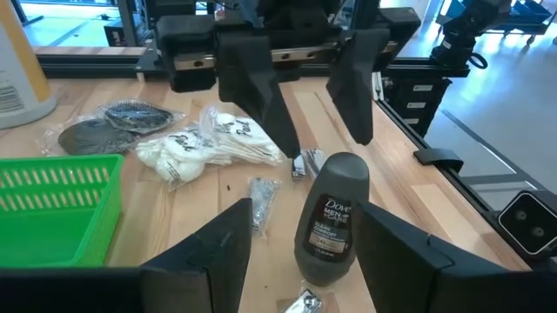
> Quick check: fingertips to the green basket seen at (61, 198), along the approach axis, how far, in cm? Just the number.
13.3
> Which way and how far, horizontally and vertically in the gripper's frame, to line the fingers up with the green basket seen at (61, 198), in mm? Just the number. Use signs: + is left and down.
214, 67
